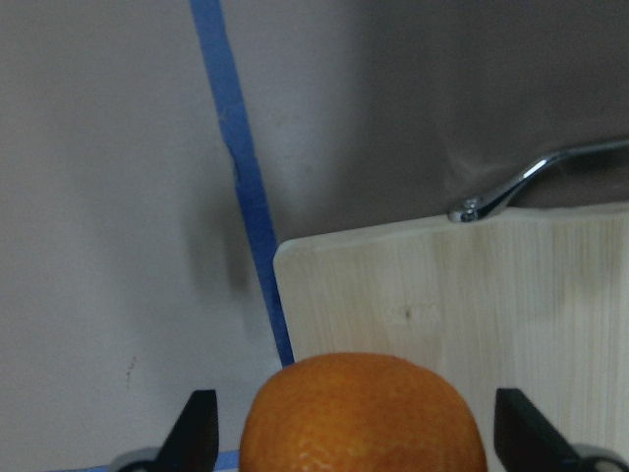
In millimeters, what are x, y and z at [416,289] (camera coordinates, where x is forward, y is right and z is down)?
(167, 36, 20)

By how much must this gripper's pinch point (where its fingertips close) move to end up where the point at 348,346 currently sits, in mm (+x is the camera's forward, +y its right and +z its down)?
(15, 0, -15)

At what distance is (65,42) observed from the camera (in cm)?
14.4

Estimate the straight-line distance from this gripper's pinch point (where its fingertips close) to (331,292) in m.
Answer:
0.04

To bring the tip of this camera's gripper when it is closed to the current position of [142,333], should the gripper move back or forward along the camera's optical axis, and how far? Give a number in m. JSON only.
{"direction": "forward", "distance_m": 0.024}

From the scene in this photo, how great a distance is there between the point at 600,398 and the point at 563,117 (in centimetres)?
11.5

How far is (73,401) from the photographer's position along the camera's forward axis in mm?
199

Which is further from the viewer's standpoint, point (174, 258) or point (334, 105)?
point (174, 258)

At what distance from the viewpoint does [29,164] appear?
0.523 ft

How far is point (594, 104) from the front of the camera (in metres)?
0.15

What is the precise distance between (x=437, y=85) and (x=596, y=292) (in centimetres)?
9.5

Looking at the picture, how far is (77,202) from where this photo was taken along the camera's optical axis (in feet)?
0.54

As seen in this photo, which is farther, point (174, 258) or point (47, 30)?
point (174, 258)

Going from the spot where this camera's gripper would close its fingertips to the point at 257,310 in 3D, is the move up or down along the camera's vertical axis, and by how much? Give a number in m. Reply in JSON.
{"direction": "up", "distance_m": 0.029}

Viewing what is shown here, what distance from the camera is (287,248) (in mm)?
162

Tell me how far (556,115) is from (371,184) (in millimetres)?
64

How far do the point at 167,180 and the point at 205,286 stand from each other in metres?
0.04

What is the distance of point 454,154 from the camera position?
154 millimetres

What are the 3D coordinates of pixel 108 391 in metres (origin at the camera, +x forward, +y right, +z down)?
(0.196, -0.091, 0.068)

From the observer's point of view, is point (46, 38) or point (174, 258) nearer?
point (46, 38)

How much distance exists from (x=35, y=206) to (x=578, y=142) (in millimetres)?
192

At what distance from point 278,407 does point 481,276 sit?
0.284 ft

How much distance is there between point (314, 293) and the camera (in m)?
0.17

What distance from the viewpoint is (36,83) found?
0.15m

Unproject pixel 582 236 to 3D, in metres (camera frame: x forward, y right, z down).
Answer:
(0.157, 0.091, 0.000)
